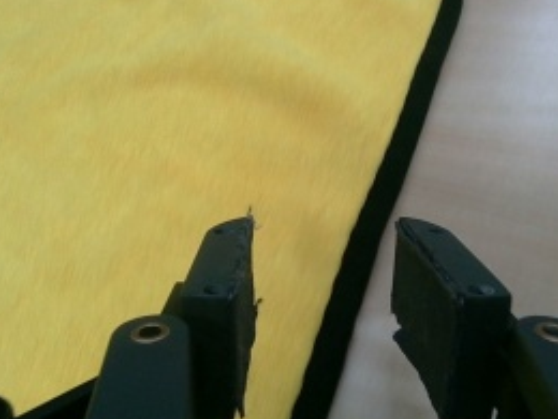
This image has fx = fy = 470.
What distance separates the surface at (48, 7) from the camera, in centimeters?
Estimated at 30.6 centimeters.

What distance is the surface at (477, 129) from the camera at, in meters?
It's roughly 0.180 meters from the lens.

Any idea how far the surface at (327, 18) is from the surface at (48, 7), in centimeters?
Roughly 18.7 centimeters in a straight line.

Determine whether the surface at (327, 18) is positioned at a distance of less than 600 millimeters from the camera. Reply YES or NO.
YES

